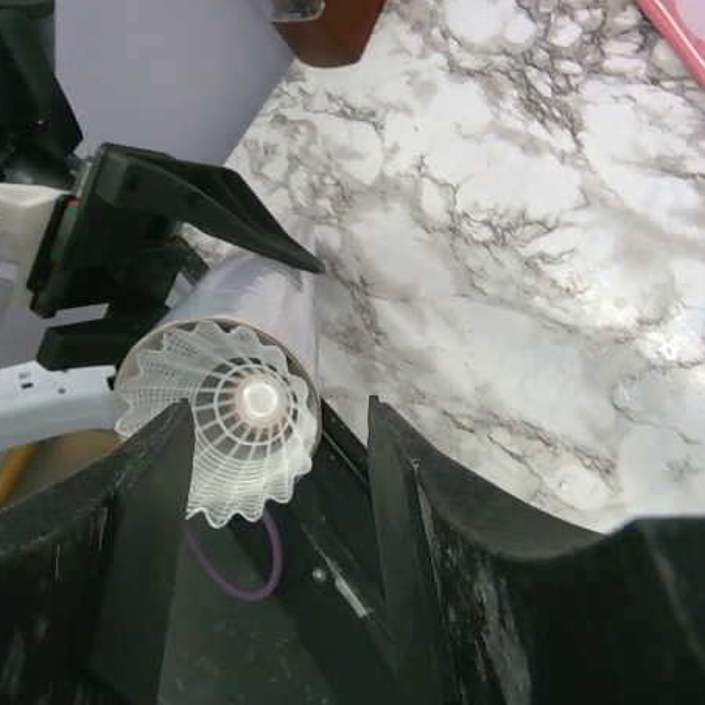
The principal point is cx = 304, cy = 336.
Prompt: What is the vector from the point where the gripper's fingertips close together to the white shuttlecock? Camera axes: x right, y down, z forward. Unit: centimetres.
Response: (-1.1, 0.4, 5.7)

